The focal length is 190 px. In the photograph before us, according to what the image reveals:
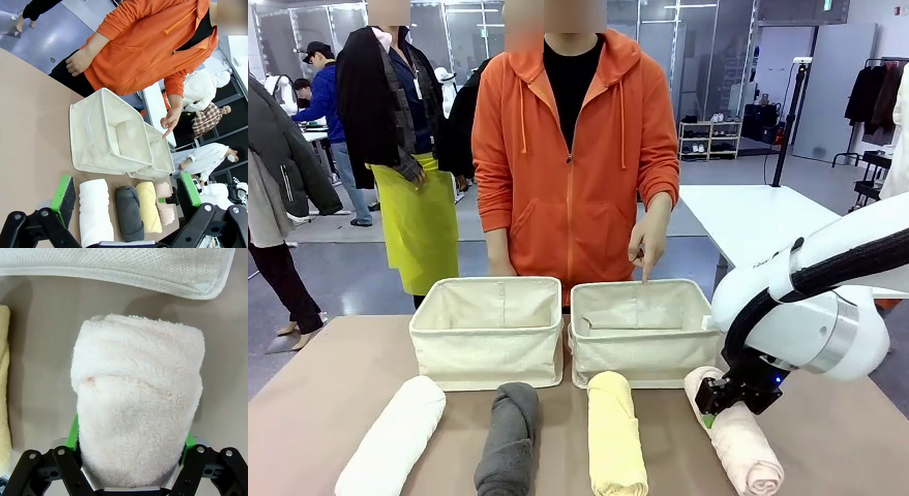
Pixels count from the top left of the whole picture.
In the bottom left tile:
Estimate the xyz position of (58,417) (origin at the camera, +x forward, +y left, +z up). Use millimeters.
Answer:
(182, 68, -46)

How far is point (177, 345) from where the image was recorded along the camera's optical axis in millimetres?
83

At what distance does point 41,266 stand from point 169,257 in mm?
104

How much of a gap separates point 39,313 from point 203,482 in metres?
0.233

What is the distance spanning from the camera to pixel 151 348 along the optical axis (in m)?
0.082

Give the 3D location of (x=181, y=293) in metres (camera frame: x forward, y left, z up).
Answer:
(0.118, -0.039, 0.055)

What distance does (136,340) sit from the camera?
0.273ft

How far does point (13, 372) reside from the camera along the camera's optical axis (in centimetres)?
19.0

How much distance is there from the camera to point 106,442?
0.087 m

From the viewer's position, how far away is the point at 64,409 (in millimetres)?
177

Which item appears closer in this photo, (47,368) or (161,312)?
(161,312)

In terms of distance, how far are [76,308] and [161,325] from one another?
3.75 inches

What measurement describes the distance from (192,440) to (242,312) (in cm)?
10.0

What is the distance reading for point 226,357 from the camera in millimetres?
126

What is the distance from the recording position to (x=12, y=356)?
0.186 metres

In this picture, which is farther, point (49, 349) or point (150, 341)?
point (49, 349)

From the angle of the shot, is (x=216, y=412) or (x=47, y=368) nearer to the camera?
(x=216, y=412)

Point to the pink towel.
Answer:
(138, 393)
